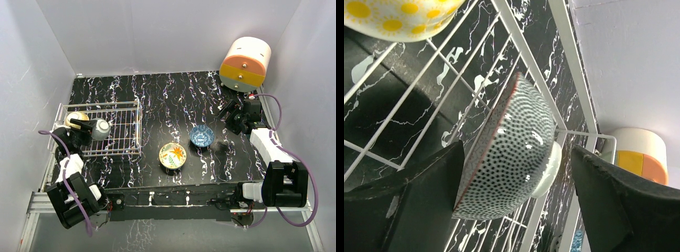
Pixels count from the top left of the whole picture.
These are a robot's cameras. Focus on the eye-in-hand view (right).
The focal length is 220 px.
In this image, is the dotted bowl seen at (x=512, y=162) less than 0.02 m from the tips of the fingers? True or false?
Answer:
False.
